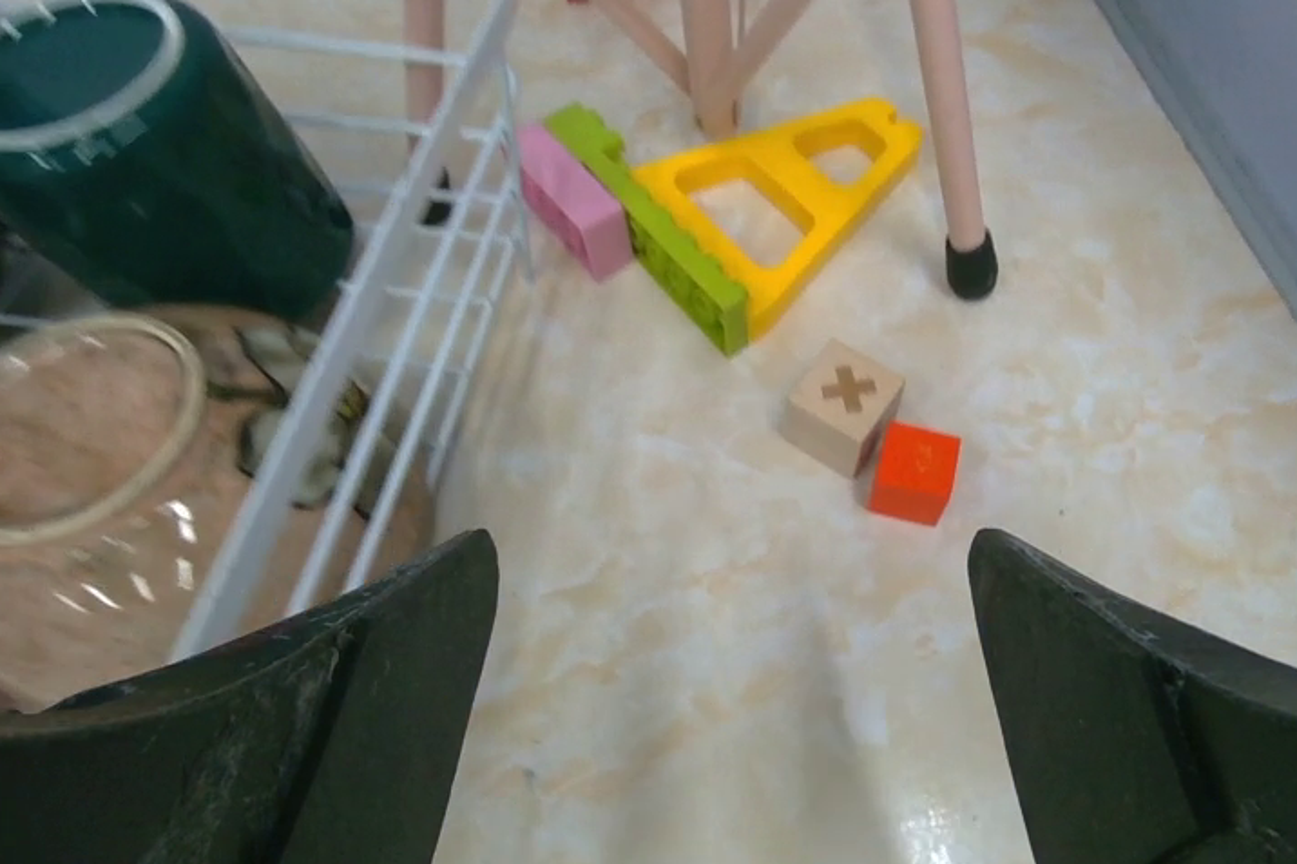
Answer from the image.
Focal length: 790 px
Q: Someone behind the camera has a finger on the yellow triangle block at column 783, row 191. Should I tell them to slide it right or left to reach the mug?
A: left
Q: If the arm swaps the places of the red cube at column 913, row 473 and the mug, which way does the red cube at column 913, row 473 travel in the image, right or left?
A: left
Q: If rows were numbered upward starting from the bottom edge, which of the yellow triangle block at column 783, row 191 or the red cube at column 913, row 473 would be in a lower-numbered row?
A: the red cube
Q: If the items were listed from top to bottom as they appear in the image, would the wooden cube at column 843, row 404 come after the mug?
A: yes
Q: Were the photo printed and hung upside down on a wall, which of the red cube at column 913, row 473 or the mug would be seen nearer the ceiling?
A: the red cube
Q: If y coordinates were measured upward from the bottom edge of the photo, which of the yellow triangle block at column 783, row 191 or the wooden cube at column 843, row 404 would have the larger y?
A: the yellow triangle block
